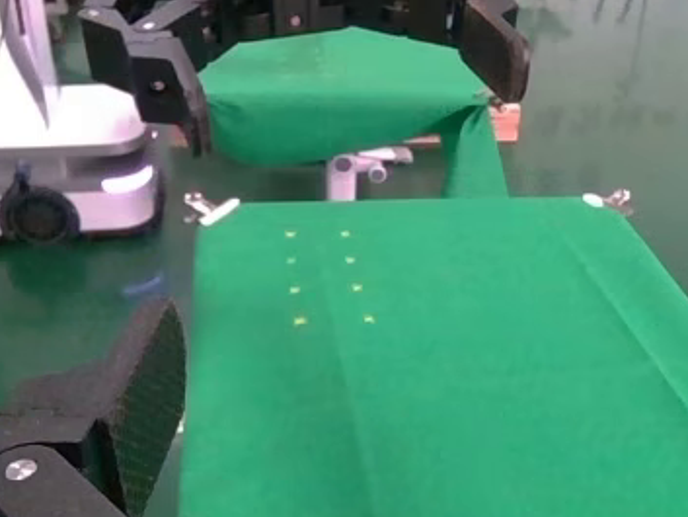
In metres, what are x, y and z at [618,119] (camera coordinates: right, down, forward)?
(0.894, -0.449, 2.711)

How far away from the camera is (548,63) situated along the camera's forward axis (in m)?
3.142

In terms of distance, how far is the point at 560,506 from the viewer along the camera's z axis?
722 millimetres

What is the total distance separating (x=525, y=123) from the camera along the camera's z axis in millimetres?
2715

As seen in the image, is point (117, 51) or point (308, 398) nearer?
point (117, 51)

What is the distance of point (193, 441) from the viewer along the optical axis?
31.89 inches

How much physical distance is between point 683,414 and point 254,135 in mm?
967

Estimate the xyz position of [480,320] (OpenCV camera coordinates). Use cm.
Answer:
(15.5, 7.0, 94.9)

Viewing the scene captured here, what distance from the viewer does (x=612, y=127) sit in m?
2.657

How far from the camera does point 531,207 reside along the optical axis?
1.159 metres

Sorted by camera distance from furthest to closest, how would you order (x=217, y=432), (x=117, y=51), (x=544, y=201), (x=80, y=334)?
1. (x=80, y=334)
2. (x=544, y=201)
3. (x=217, y=432)
4. (x=117, y=51)

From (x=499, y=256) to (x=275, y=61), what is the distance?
0.767m

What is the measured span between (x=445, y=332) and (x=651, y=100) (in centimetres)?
219.3

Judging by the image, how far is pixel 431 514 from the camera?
722mm

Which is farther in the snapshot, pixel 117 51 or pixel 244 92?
pixel 244 92

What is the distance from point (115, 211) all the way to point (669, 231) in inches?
54.36

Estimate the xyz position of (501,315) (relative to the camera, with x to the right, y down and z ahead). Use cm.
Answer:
(18.0, 6.4, 95.7)

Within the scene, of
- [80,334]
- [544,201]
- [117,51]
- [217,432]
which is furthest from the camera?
[80,334]

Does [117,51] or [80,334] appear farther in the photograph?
[80,334]

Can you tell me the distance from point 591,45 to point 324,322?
2691 mm

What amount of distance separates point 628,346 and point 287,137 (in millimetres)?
835

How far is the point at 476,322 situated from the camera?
0.945 metres

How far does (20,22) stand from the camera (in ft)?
6.175
